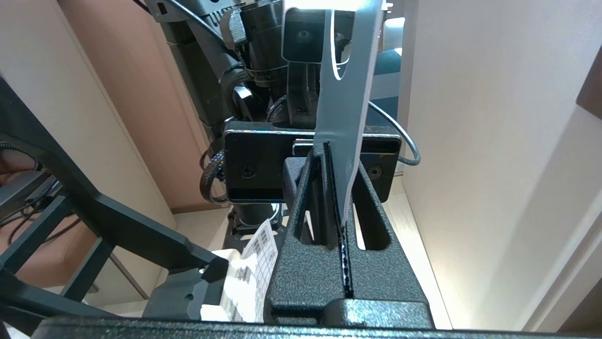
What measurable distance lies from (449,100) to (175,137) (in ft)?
3.834

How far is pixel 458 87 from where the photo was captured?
0.746m

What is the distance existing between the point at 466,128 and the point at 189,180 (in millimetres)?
1318

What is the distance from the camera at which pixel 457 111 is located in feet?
2.512

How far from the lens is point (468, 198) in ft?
2.483

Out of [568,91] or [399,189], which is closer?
[568,91]

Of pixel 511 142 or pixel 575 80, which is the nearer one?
pixel 575 80

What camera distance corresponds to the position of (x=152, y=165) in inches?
59.73

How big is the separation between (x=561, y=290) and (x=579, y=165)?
0.205 meters

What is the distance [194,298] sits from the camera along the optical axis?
0.843 ft

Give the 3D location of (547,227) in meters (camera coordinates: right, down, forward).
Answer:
(0.397, 0.089, 0.483)

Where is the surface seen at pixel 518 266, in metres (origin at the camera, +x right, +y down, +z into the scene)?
(0.412, 0.178, 0.569)

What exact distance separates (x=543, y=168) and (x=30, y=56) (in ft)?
4.542

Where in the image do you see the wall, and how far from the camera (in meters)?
(494, 141), 0.614 meters

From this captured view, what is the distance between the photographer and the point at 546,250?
488 millimetres

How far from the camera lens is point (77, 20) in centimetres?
112.0

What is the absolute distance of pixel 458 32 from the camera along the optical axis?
711mm

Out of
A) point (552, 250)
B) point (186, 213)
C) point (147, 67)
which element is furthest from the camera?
point (186, 213)
